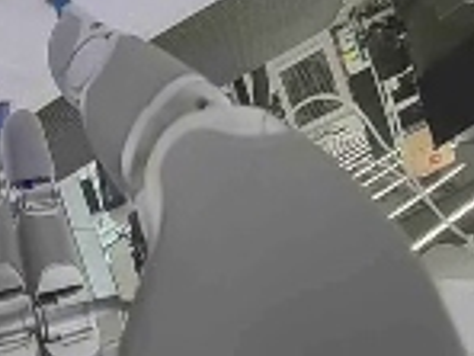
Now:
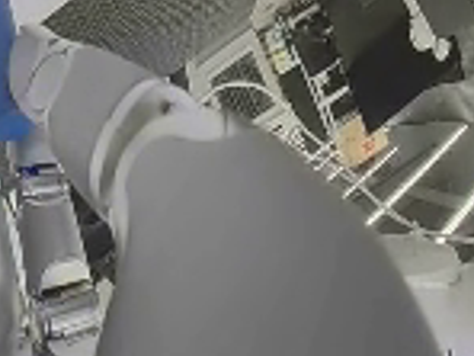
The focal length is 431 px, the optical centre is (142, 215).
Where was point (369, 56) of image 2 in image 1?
[442, 68]
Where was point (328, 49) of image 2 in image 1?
[400, 55]
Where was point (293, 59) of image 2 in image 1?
[364, 60]
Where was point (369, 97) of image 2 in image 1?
[439, 110]
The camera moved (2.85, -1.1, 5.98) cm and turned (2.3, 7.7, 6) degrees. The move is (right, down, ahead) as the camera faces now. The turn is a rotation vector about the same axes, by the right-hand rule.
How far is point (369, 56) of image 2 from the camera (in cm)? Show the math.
In image 1: (442, 68)
Lens distortion: too large to triangulate
Depth ≈ 226.8 cm
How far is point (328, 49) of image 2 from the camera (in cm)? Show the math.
In image 1: (400, 55)
Lens distortion: too large to triangulate
Depth ≈ 252.8 cm
